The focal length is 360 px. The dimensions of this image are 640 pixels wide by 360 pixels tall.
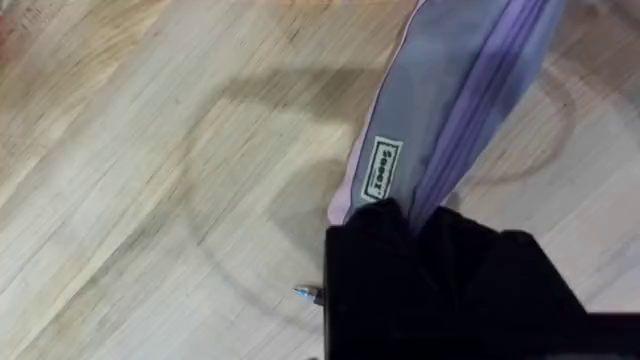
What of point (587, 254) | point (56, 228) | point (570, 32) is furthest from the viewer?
point (56, 228)

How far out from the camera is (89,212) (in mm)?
296

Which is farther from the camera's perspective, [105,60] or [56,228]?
[56,228]

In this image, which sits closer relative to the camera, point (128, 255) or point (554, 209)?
point (554, 209)

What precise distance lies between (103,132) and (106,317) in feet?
0.51

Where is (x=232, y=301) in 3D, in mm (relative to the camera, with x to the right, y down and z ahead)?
(-70, 97, 300)

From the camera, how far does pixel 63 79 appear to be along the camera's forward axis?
28.2cm

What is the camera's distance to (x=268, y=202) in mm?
286

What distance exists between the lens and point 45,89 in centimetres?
28.4

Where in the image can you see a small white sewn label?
(380, 173)

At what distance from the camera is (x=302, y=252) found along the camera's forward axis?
0.29 metres

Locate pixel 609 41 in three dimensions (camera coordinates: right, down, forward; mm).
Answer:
(205, -100, 255)

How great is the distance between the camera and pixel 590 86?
0.854 ft

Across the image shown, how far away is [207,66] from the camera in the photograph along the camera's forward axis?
0.900 ft

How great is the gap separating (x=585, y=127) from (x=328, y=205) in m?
0.20

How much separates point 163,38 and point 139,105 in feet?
0.18

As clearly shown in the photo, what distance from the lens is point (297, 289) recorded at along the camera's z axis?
11.58 inches

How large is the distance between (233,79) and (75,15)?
12.9 centimetres
